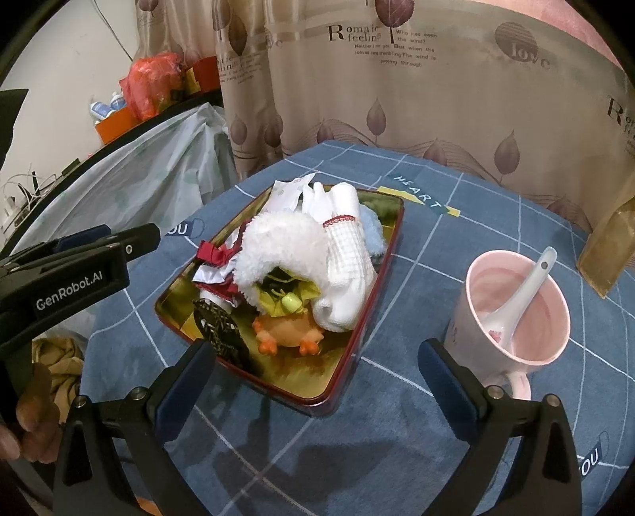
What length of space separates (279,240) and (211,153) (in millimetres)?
716

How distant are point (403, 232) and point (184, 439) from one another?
333mm

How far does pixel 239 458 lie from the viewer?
151mm

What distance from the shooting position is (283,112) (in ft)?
1.70

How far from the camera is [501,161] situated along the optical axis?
0.33 metres

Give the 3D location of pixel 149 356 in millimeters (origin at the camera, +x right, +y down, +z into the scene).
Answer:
(-205, 108, 235)

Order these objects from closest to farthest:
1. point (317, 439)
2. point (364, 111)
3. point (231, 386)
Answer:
point (317, 439) < point (231, 386) < point (364, 111)

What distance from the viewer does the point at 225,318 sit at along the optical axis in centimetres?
17.5

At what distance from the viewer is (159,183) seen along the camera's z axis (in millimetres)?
618

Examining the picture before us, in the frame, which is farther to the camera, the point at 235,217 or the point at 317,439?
the point at 235,217

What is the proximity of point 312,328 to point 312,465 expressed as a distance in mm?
115

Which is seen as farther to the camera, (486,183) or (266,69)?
(266,69)

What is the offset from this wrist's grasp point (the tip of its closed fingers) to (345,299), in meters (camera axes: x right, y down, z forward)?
(0.020, -0.014, 0.043)

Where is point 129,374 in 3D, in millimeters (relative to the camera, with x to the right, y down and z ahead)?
(-231, 131, 216)

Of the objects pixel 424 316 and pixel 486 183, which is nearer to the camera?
pixel 424 316

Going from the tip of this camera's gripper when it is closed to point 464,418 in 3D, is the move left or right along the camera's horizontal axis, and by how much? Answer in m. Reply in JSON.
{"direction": "right", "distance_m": 0.049}

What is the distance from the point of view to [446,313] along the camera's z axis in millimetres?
213

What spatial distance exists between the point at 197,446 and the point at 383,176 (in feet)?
1.47

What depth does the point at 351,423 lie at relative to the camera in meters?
0.17

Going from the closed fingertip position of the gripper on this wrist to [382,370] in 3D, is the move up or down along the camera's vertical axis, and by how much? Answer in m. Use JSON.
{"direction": "down", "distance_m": 0.051}

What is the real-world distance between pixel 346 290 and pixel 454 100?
1.358 ft

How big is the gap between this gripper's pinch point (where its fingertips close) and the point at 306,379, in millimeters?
88

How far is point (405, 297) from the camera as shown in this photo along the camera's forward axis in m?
0.23

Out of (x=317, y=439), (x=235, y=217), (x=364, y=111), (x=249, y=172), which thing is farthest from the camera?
(x=249, y=172)

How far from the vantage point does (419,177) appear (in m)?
0.37

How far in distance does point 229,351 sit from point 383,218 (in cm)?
23.4

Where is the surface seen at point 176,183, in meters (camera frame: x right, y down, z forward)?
(-0.448, -0.272, 0.656)
